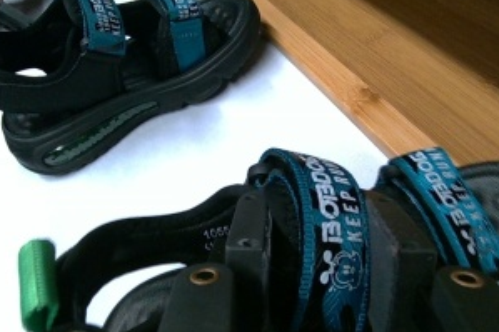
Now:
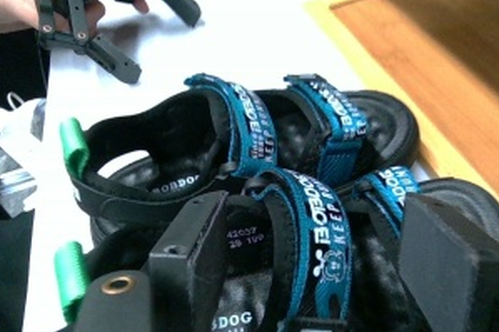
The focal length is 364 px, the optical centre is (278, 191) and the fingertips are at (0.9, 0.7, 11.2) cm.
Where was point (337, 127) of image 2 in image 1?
[172, 6]
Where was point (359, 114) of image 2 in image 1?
out of view
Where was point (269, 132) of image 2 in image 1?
[114, 13]
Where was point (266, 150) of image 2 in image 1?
[112, 26]
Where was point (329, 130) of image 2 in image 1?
[168, 11]
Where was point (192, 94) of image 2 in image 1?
[57, 3]
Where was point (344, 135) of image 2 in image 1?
[180, 12]
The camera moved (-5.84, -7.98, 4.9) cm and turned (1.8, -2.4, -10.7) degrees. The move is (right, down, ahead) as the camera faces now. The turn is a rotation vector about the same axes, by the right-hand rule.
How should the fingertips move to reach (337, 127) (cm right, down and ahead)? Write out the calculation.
Same point in image 1: (172, 6)
Lens distortion: small
With the camera's turn undone = (172, 6) rotated by (-1.8, 2.4, 10.7) degrees = (224, 7)
Shift in y = 7 - 127 = -120 px
Pixels from centre = 7 - 191 = -184 px
Depth = (focal length · move down - pixels from centre · move ahead) / shift = (364 · (-7.98) - (-184) · 4.9) / (-120) = (-2904.72 - (-901.6)) / (-120) = -2003.12 / (-120) = 16.7 cm
Right of the camera = (x - centre x) · depth / focal length = (337 - 278) · 16.7 / 364 = 2.7 cm
Down from the camera = (y - centre y) · depth / focal length = (127 - 191) · 16.7 / 364 = -2.9 cm
Offset = (right, down, depth) - fingertips = (2.7, -2.9, 16.7) - (0.9, 0.7, 11.2) = (1.8, -3.6, 5.5) cm
Would the fingertips close on that exact spot? no
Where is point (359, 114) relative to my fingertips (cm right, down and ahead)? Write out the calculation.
Same point in image 1: out of view, so can't triangulate
Estimated depth ≈ 17.1 cm
Right of the camera = (x - centre x) · depth / focal length = (359 - 278) · 17.1 / 364 = 3.8 cm
Down from the camera = (y - centre y) · depth / focal length = (114 - 191) · 17.1 / 364 = -3.6 cm
Offset = (right, down, depth) - fingertips = (3.8, -3.6, 17.1) - (0.9, 0.7, 11.2) = (2.9, -4.3, 5.9) cm
Would the fingertips close on that exact spot? no
